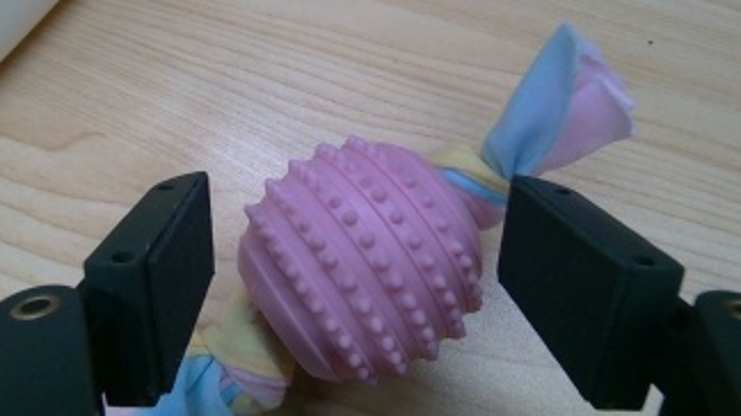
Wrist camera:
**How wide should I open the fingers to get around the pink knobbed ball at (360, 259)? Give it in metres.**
0.043

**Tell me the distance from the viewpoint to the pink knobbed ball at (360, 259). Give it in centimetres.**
8.7

